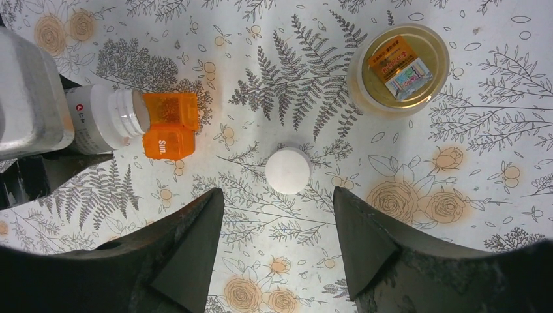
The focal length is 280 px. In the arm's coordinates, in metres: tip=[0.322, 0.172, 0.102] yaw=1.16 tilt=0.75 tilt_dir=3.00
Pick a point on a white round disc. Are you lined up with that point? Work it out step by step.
White round disc: at (289, 163)
Where the gripper would land, going straight down: (304, 165)
Gap right in the image: about -0.012 m
Gap up in the image: about 0.001 m
Image right, in the arm's axes = (cos(yaw), sin(yaw)) = (cos(1.16), sin(1.16)) = (0.399, 0.917)
Image up, in the arm's axes = (-sin(yaw), cos(yaw)) = (-0.917, 0.399)
Move = gap right * image right + gap up * image up = -0.012 * (0.399, 0.917) + 0.001 * (-0.917, 0.399) = (-0.006, -0.011) m
Goal = tip + move = (0.322, 0.172) + (-0.006, -0.011) = (0.316, 0.161) m
Length of the move = sqrt((-0.006)^2 + (-0.011)^2) = 0.013 m
Lined up (within 0.02 m)? 0.013 < 0.02, so yes
